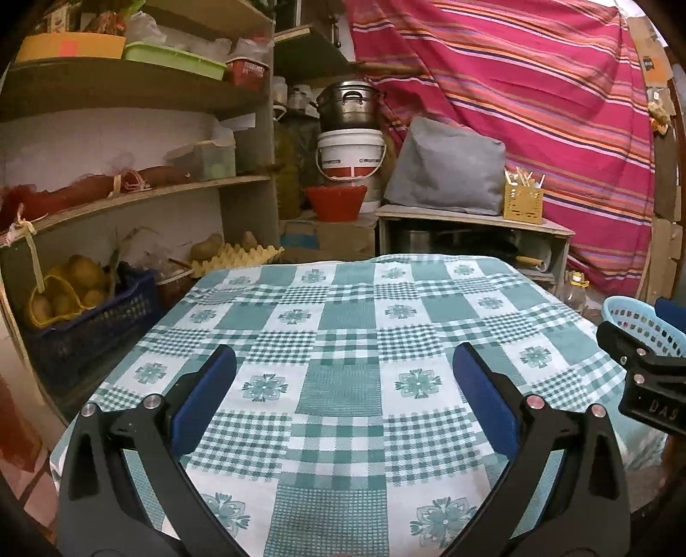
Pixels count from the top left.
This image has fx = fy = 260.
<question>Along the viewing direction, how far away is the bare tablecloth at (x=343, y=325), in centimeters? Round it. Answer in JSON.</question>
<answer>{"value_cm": 36}</answer>
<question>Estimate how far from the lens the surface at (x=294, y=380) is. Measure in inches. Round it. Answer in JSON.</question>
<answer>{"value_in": 10}</answer>
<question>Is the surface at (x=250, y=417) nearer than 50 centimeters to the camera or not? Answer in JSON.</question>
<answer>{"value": true}</answer>
